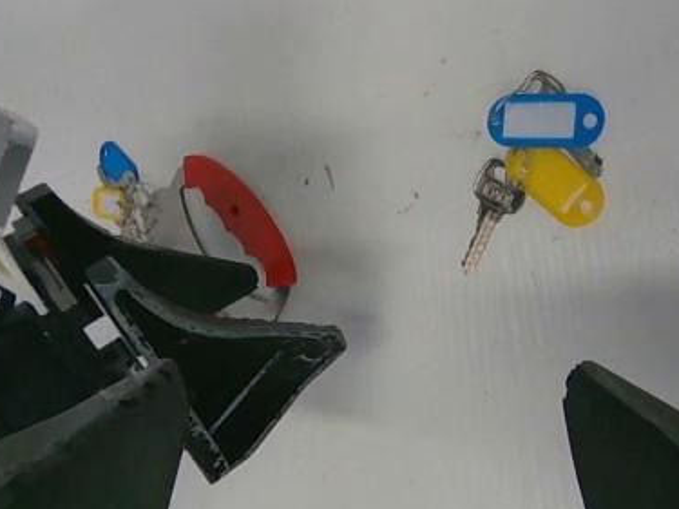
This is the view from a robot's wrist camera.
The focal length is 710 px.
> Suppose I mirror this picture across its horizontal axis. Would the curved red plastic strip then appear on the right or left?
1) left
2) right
1) left
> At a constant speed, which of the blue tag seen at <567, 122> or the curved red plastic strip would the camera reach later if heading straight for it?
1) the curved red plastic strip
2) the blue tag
1) the curved red plastic strip
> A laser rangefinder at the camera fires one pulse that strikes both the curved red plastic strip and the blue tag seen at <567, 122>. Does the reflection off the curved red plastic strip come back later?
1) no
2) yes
2) yes
